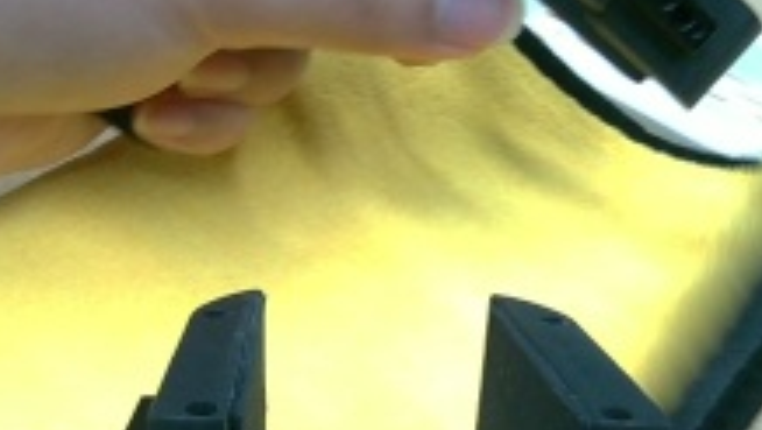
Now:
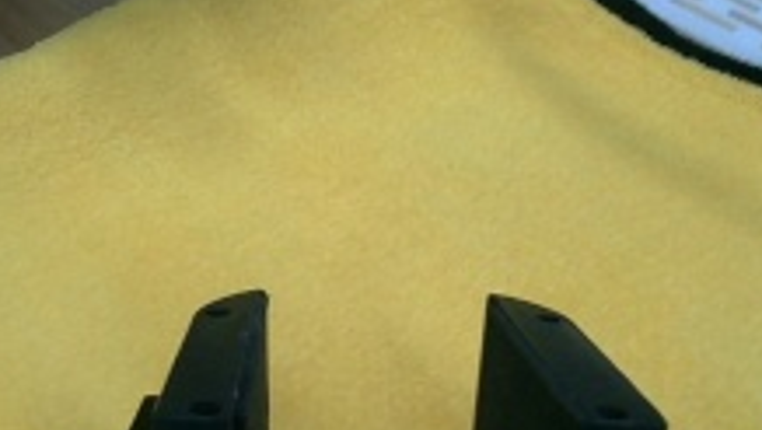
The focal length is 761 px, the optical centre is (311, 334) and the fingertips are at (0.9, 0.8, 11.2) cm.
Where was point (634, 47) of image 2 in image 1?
[612, 142]
